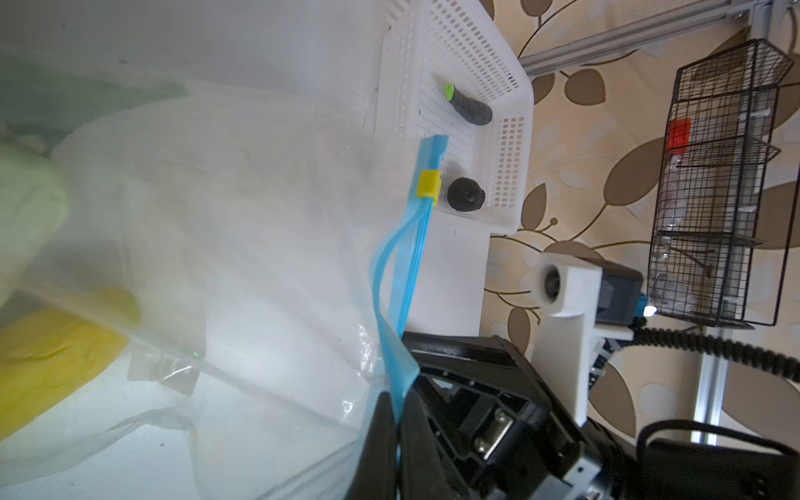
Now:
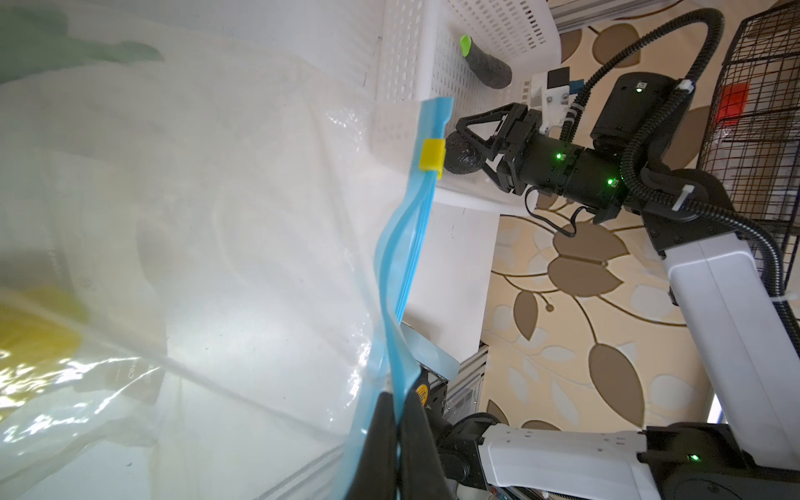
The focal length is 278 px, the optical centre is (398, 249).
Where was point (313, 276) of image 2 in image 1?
[321, 287]
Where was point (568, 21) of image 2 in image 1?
[542, 67]
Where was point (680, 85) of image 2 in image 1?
moved
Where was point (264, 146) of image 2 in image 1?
[283, 178]
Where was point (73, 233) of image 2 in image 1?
[138, 247]
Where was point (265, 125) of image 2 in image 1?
[285, 161]
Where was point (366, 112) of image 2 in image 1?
[366, 148]
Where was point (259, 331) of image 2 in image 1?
[274, 334]
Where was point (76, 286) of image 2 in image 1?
[137, 289]
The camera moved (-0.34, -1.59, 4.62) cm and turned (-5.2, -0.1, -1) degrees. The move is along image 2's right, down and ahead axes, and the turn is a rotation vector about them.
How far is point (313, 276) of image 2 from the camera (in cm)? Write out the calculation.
Same point in image 1: (321, 287)
Lens distortion: small
With the camera's turn undone = (321, 287) rotated by (5.2, 0.1, 1) degrees = (322, 260)
Disparity in y = 260 - 276 = -16 px
Pixels from centre = 260 - 249 = 11 px
Depth = (focal length * move down - pixels from centre * move ahead) / disparity = (278 * (-1.59) - 11 * 4.62) / (-16) = (-442.02 - 50.82) / (-16) = -492.84 / (-16) = 30.8 cm
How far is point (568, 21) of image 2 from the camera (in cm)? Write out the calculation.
Same point in image 1: (542, 67)
Lens distortion: small, but non-square pixels can throw off triangulation
Depth ~ 59.2 cm
